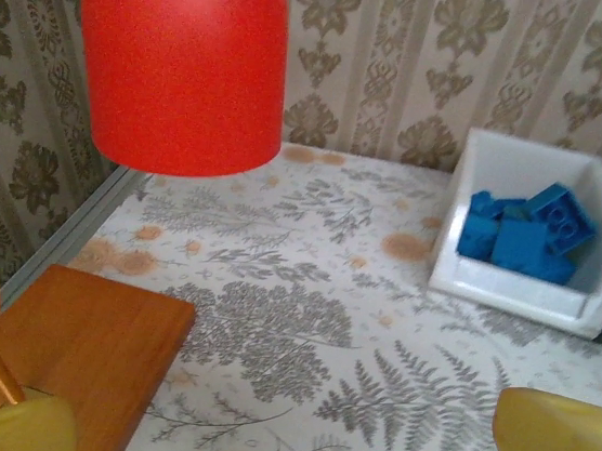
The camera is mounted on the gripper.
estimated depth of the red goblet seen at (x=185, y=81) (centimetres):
14.9
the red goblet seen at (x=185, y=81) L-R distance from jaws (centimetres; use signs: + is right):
-3.4
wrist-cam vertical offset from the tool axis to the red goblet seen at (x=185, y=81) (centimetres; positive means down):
-6.4
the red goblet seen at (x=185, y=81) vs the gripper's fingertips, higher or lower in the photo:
higher
